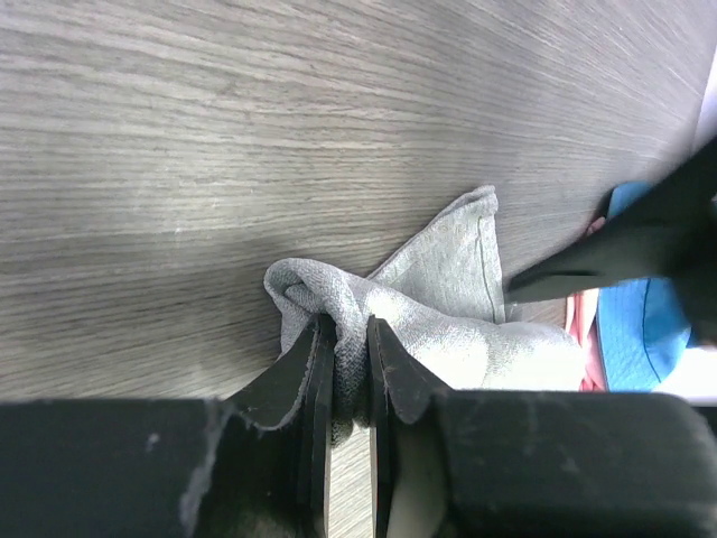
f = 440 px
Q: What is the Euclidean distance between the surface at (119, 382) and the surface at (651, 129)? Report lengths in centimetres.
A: The distance is about 53.9 cm.
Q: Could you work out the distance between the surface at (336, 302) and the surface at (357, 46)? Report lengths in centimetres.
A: Around 9.3 cm, point to point.
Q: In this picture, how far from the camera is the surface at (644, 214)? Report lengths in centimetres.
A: It's about 17.4 cm away.
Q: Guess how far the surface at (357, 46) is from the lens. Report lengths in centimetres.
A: Its depth is about 15.8 cm.
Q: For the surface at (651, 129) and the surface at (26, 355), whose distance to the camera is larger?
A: The surface at (651, 129), it's more distant.
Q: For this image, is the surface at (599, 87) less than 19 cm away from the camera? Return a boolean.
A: false
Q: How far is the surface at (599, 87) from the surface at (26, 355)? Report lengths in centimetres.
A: Estimated: 38.6 cm.
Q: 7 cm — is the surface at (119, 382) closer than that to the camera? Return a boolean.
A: false
